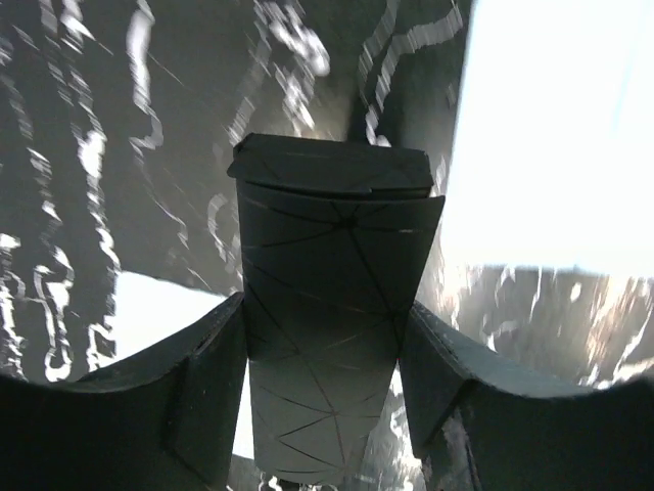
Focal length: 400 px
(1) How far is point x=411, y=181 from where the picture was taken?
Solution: 100 millimeters
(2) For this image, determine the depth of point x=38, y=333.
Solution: 301 millimeters
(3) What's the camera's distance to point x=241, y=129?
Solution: 224 millimeters
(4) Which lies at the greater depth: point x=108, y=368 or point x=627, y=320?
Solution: point x=627, y=320
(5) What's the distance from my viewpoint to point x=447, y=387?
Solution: 85 millimeters
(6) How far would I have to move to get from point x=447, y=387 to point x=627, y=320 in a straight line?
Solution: 205 millimeters
